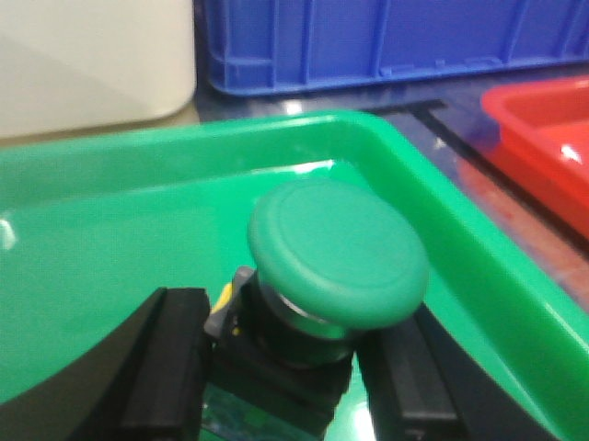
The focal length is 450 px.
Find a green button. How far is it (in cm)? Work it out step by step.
Position in the image: (332, 247)
Opposite edges: (251, 218), (425, 287)
Span in the image = √((425 - 251)² + (287 - 218)²) = 187 px
Real span ≈ 3.6 cm
Depth = focal length × real span / span in the image = 450 × 3.6 / 187 = 8.7 cm
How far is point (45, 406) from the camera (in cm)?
6.6
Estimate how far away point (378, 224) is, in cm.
9.3
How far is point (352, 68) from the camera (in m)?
0.395
